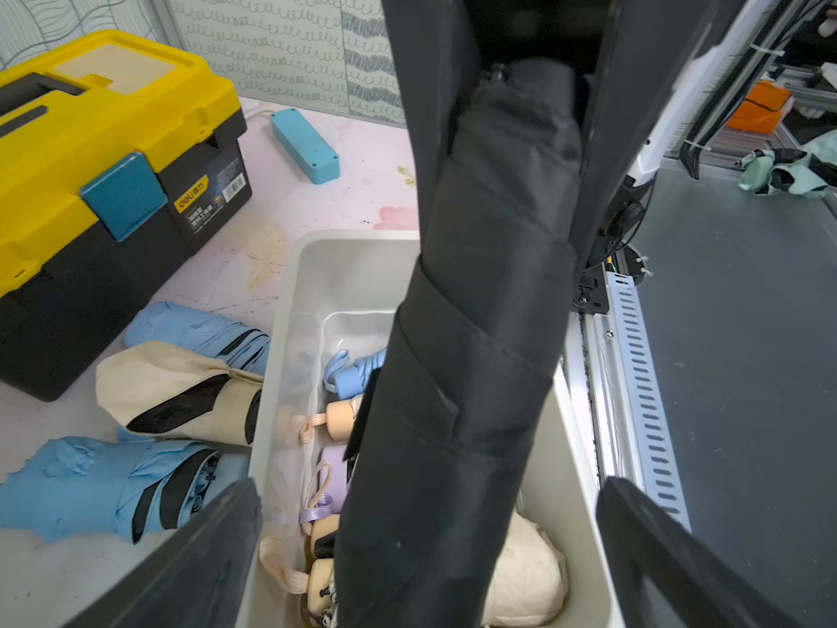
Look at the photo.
**Figure out whether the storage box at pixel column 83, row 171 lies left or right of the hand.**
left

**on the wrist cam picture how far up or down is the storage box at pixel column 83, row 171 from where the fingers aim
Report lengths in mm.**
up: 37mm

**From the fingertips, how far forward (along the gripper axis) is the storage box at pixel column 83, row 171, in mm?**
~263mm

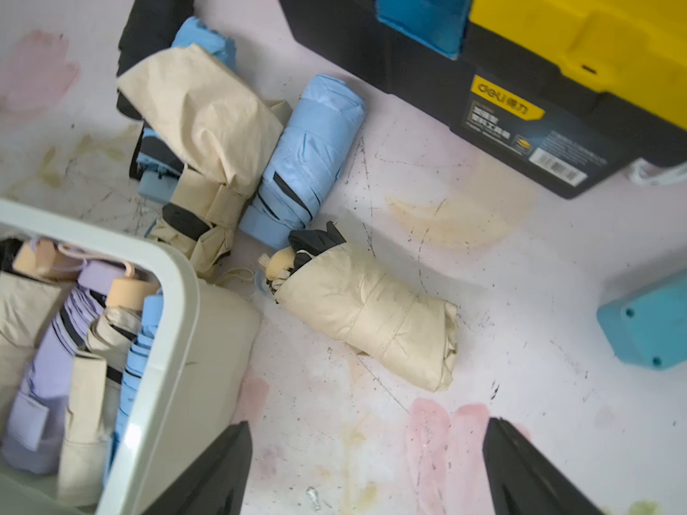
**Figure out whether the white storage box at pixel column 155, row 447 lies left or right of the hand.**
left

**on the wrist cam picture how far up or down is the white storage box at pixel column 155, row 447 from where the fingers aim
Report lengths in mm.**
down: 51mm

**From the fingertips, how far forward (along the gripper axis) is the white storage box at pixel column 155, row 447, in mm?**
~31mm

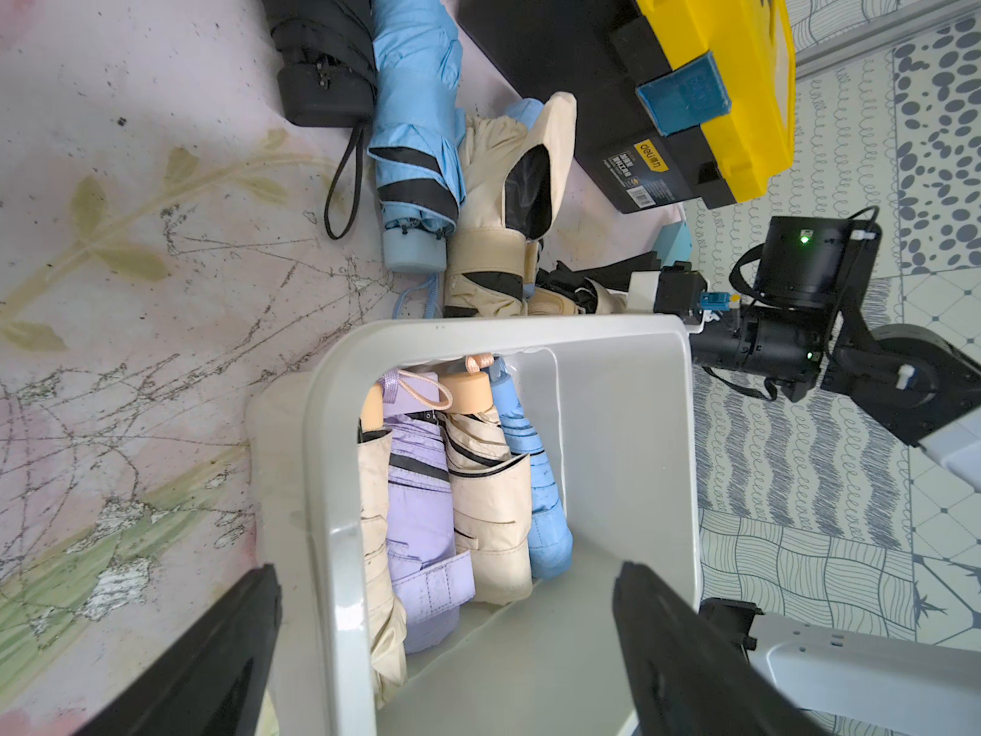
**Figure out whether the yellow-lidded black toolbox at pixel column 679, row 70 lies left or right of the hand.**
right

**on the wrist cam picture how far up or down is the blue umbrella at pixel column 416, row 137 from where the fingers aim
Report lengths in mm.**
up: 86mm

**From the fingertips, how far forward (along the gripper axis) is the yellow-lidded black toolbox at pixel column 679, row 70, in mm?**
~331mm

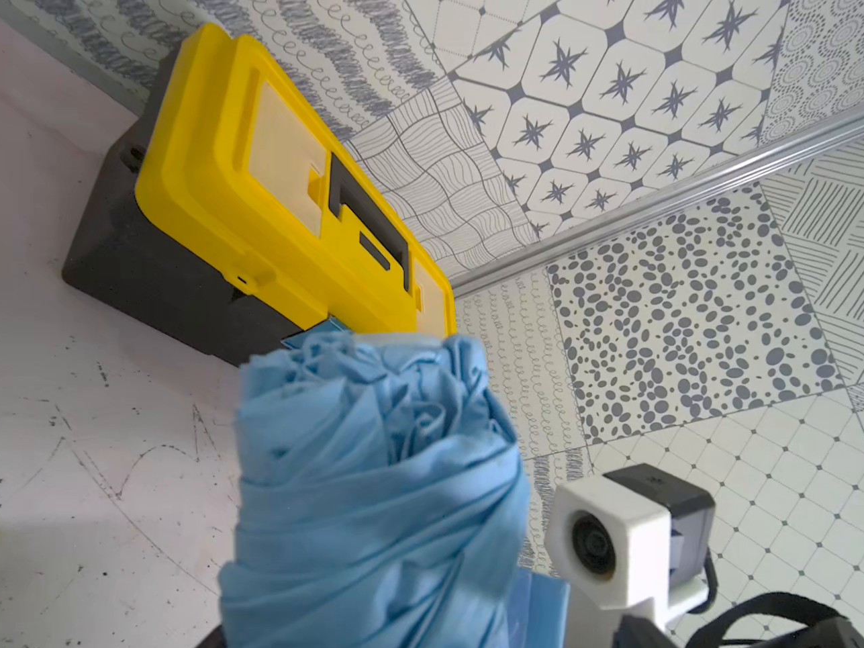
**Figure out whether the yellow-lidded black toolbox at pixel column 243, row 238 lies left or right of the hand.**
left

**on the wrist cam picture how far up or down is the yellow-lidded black toolbox at pixel column 243, row 238 from where the fingers aim
Report lengths in mm.**
up: 37mm

**From the fingertips, how far forward (along the gripper axis) is the yellow-lidded black toolbox at pixel column 243, row 238, in mm?**
~253mm

